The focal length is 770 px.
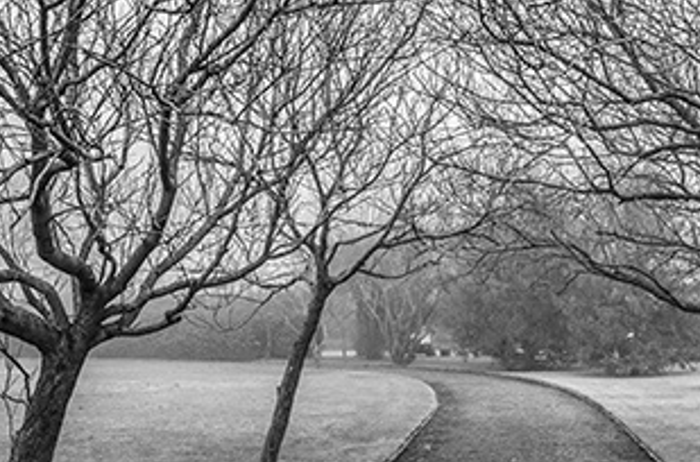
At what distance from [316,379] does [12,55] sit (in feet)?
102

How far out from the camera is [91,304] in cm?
685

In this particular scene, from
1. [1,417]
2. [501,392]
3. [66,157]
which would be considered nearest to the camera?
[66,157]

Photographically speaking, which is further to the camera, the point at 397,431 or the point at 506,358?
the point at 506,358

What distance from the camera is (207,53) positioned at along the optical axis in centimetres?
519

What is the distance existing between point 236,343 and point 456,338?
16.0 metres

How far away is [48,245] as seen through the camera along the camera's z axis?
6260 millimetres

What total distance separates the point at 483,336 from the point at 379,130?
98.3ft

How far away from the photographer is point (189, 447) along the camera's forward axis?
1579cm

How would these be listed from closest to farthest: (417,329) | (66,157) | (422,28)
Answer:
(66,157)
(422,28)
(417,329)

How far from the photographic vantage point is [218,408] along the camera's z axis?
912 inches

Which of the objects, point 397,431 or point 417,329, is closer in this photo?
point 397,431

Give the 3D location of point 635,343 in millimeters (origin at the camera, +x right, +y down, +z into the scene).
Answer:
(13623, 5403, 34911)

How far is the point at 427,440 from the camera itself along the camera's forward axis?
15.4m

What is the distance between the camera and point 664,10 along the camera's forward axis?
7.32 metres

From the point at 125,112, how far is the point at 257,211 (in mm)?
6670

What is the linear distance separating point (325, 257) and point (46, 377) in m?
6.12

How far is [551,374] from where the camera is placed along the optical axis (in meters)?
37.4

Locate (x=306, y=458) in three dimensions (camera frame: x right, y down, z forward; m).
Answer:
(-0.59, 3.87, 13.90)

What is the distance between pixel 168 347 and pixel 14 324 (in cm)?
4995

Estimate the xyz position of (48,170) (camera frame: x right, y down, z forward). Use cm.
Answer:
(-146, -32, 432)

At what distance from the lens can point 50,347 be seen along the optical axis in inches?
264

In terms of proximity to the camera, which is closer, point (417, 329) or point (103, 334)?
point (103, 334)
